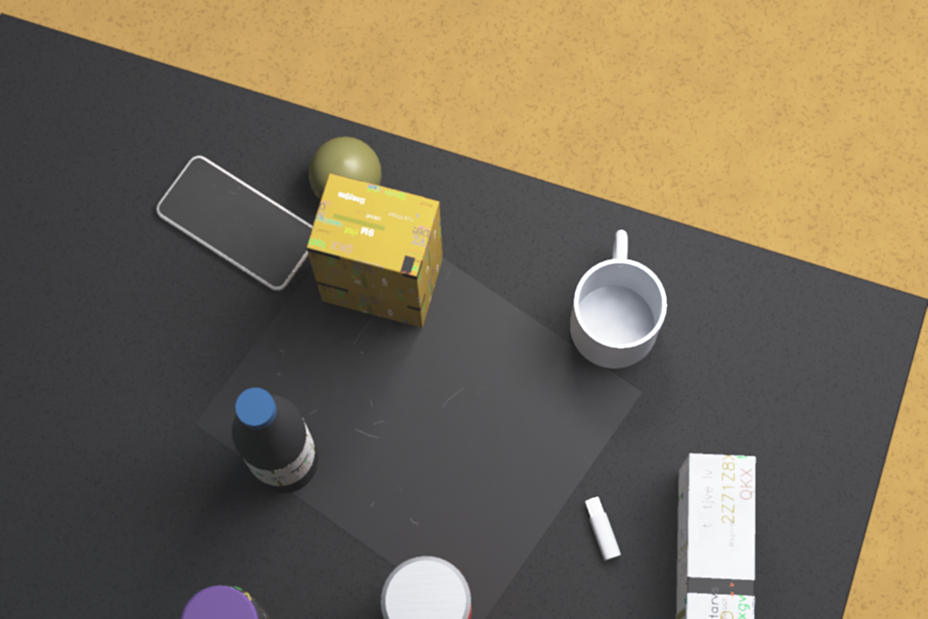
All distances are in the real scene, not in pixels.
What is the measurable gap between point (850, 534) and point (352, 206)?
53.1cm

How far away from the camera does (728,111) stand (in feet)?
8.94

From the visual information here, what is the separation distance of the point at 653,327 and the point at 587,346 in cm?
7.7

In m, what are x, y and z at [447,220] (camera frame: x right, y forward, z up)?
(-0.016, 1.693, 0.083)

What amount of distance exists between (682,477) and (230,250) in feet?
1.52

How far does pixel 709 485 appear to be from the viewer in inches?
60.69

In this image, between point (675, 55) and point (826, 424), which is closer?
point (826, 424)

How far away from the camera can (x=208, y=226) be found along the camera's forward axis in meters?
1.68

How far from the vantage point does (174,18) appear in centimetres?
277.1

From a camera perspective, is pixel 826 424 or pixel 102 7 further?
pixel 102 7

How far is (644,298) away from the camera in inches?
65.55

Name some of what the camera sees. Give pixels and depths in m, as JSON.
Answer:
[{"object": "mug", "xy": [617, 310], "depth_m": 1.665}, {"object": "bottle", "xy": [274, 441], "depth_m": 1.465}]

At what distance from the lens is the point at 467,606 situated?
4.894ft

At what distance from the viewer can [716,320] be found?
5.468ft

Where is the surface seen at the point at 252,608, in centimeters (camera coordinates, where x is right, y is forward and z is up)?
(-17.1, 146.9, -24.2)

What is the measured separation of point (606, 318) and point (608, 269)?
65 mm

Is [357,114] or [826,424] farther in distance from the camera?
[357,114]

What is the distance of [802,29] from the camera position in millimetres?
2760
